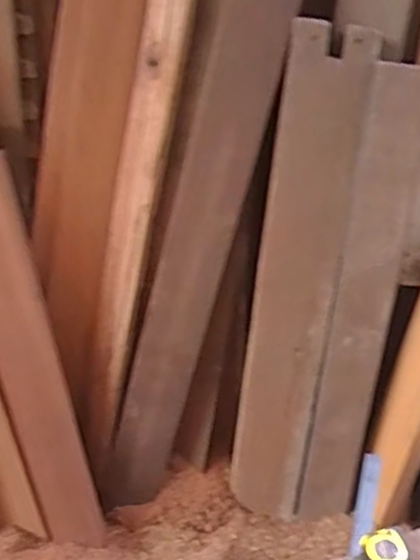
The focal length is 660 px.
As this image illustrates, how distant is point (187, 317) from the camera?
1197mm

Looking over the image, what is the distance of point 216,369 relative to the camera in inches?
48.40

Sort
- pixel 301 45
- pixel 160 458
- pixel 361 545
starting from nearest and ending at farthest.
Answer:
pixel 361 545 < pixel 301 45 < pixel 160 458

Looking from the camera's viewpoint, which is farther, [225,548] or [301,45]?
[225,548]

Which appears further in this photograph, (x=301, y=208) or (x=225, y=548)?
(x=225, y=548)

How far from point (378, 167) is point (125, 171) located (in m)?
0.424

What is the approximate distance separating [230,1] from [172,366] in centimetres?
61.3

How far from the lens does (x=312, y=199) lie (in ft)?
3.754

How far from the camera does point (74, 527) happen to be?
1242 millimetres

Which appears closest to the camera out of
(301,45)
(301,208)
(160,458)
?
(301,45)

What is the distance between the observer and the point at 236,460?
1.305 m

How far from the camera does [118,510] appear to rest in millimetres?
1273

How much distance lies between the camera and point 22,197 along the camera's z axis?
1.085 m

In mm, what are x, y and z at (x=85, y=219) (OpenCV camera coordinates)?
(-201, -95, 1116)

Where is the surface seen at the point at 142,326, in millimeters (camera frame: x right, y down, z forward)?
(-118, 87, 1190)

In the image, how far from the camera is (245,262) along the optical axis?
3.861 ft

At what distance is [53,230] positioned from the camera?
3.655 ft

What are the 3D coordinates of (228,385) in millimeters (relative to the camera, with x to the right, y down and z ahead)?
(37, 205, 1251)

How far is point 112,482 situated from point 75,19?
80.8 centimetres

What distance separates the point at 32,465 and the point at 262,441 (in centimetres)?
43.7

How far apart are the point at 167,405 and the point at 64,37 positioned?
2.097ft

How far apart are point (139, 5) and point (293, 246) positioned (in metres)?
0.459

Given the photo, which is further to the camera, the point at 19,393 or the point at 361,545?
the point at 19,393
